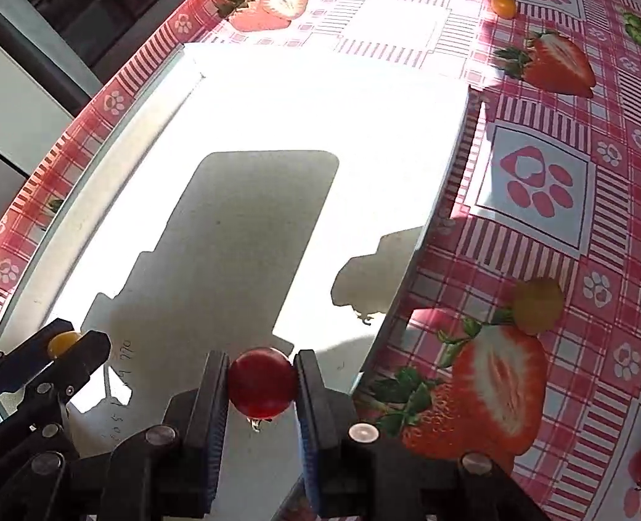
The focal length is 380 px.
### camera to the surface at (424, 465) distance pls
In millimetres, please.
The depth is 73 mm.

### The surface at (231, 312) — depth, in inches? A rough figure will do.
I'd say 7 in.

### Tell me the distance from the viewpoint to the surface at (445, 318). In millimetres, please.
170 mm, roughly.

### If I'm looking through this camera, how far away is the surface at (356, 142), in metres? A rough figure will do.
About 0.21 m.

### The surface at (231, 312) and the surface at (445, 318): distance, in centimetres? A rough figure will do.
Roughly 11 cm.

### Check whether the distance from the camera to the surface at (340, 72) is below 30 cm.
yes

